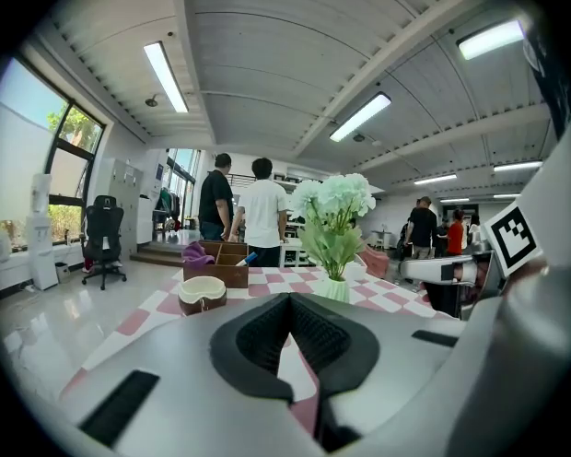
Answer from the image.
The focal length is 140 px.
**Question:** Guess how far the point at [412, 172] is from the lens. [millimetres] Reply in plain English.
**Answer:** The point at [412, 172] has a depth from the camera of 3162 millimetres.

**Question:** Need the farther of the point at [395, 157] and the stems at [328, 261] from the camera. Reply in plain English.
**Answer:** From the camera's viewpoint, the farther of the point at [395, 157] and the stems at [328, 261] is the point at [395, 157].

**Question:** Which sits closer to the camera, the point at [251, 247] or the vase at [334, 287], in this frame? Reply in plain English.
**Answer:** Weighing the point at [251, 247] against the vase at [334, 287] for camera distance, the nearer is the vase at [334, 287].

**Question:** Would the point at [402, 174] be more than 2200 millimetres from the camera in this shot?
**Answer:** yes

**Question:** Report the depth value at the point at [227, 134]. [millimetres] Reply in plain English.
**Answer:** The point at [227, 134] is at a depth of 2597 millimetres.

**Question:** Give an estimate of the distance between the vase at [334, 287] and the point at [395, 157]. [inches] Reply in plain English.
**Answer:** The real-world distance between the vase at [334, 287] and the point at [395, 157] is approximately 147 inches.

